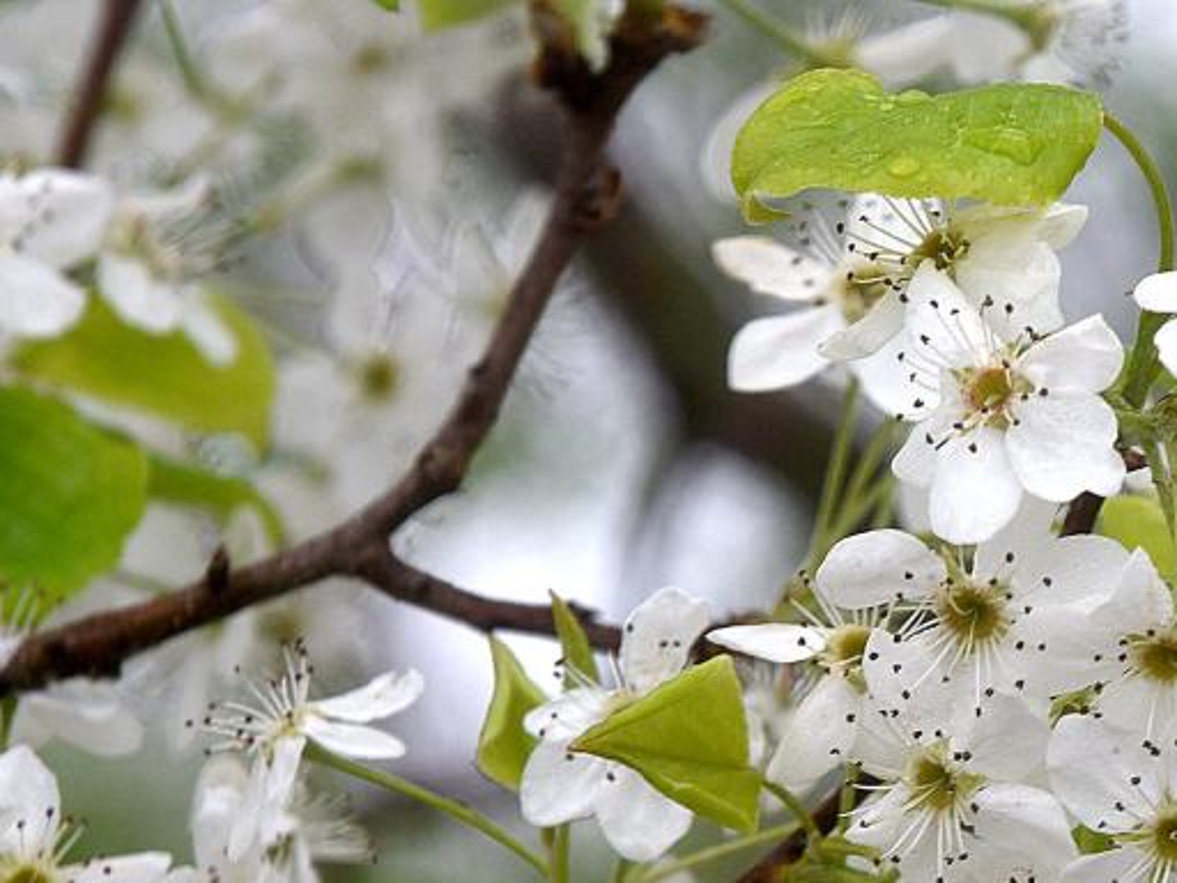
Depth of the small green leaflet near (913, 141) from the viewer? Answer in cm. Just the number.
27.5
